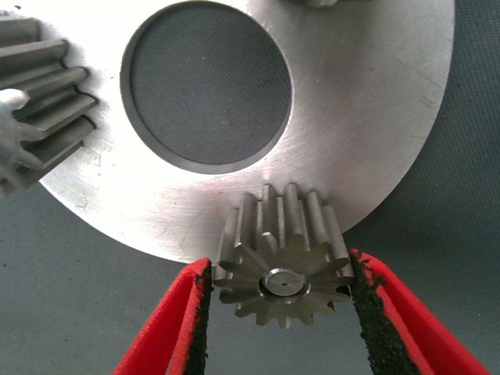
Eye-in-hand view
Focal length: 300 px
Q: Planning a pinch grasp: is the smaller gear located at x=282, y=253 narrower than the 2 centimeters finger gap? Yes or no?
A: no
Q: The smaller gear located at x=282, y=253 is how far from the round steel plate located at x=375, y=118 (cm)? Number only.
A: 4.9
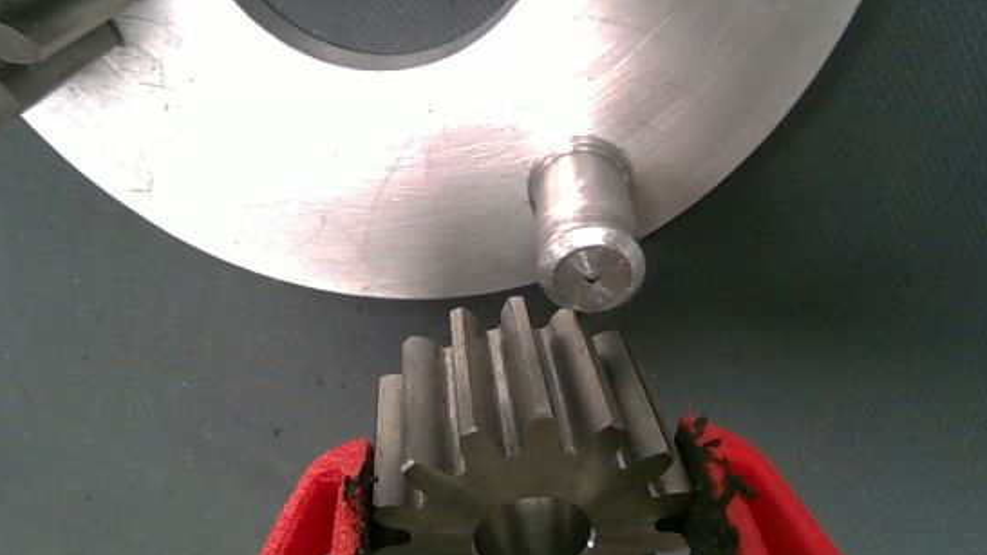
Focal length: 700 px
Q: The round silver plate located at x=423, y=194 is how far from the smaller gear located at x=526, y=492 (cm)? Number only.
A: 5.3
